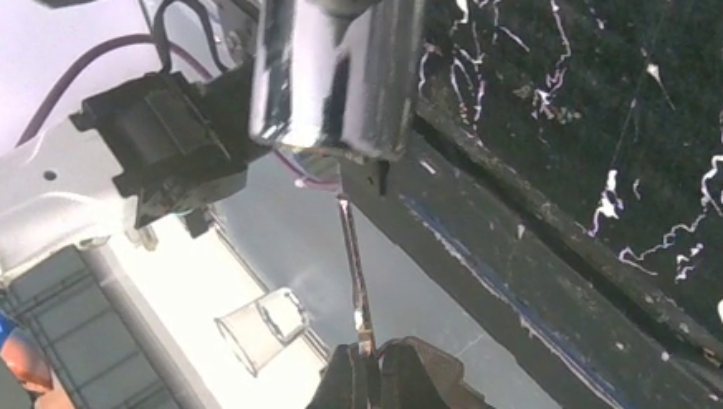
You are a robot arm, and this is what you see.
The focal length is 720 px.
(1) Which one is closer up, the spot at <204, 279> or the spot at <383, 244>?
Solution: The spot at <383, 244>.
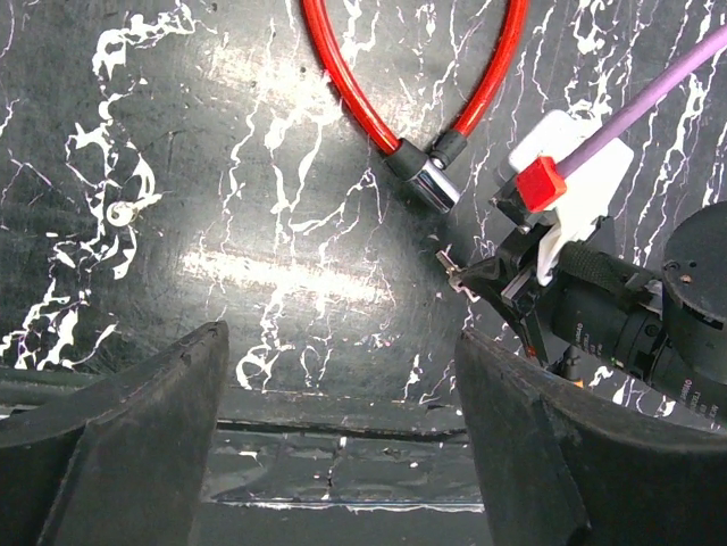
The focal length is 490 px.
(2) Which one is closer up, the spot at <311, 66> or the spot at <635, 364>?
Solution: The spot at <635, 364>.
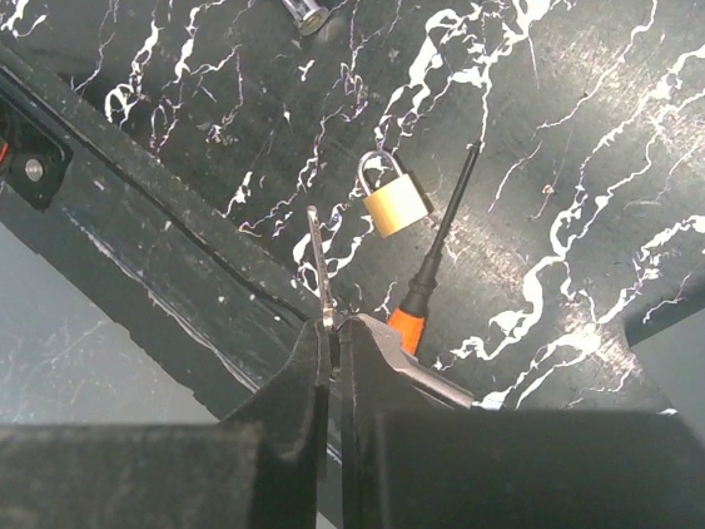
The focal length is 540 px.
(3) Which one is closer up, the spot at <356, 405> or the spot at <353, 139>?
Solution: The spot at <356, 405>.
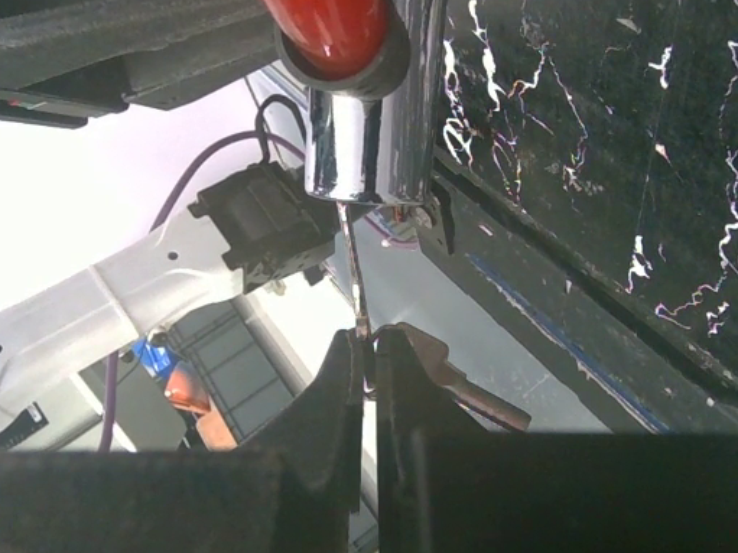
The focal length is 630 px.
(4) Which one is closer up, the spot at <702, 59> or the spot at <45, 220>?
Solution: The spot at <702, 59>.
